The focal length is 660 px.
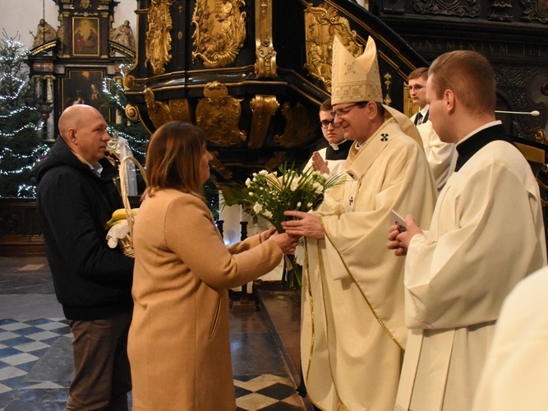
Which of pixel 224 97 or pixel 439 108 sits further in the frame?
pixel 224 97

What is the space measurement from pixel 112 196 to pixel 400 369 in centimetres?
150

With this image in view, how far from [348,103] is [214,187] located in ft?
27.1

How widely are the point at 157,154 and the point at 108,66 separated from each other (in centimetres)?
1696

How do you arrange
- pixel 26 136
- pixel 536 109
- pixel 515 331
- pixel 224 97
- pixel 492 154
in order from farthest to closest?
pixel 26 136 → pixel 536 109 → pixel 224 97 → pixel 492 154 → pixel 515 331

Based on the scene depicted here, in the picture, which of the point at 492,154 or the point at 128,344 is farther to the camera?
the point at 128,344

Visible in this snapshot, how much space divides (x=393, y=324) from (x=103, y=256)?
4.09 feet

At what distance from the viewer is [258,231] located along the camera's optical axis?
23.2ft

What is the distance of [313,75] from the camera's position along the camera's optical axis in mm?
5108

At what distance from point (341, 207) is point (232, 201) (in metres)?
0.51

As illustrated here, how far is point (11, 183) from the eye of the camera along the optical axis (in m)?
15.6

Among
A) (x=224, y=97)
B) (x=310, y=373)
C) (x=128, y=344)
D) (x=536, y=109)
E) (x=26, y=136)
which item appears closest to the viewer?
(x=128, y=344)

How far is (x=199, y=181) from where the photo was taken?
2420 mm

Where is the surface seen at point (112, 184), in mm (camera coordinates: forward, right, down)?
(3153, -765, -100)

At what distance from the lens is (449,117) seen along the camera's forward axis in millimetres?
2098

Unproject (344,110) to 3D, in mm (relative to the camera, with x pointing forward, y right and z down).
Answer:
(2981, 318, -427)

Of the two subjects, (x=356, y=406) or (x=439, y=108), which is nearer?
(x=439, y=108)

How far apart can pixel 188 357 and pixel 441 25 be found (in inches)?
312

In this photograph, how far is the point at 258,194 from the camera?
116 inches

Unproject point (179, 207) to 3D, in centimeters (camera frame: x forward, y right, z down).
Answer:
(230, -33, 1)

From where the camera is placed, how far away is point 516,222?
195 centimetres

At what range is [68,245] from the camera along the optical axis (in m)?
2.71

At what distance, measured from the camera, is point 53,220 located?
2747mm
